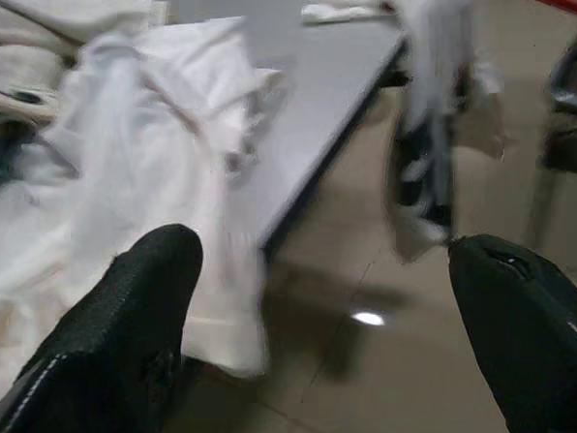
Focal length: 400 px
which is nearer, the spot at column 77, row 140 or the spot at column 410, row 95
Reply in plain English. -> The spot at column 77, row 140, it seems.
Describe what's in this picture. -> A blurry view past two black gripper fingers shows white cloth items piled on a grey table, more fabric hanging off to the right, and a shiny tiled floor below.
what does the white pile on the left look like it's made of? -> Soft fabric
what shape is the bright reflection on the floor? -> It's a small oval.
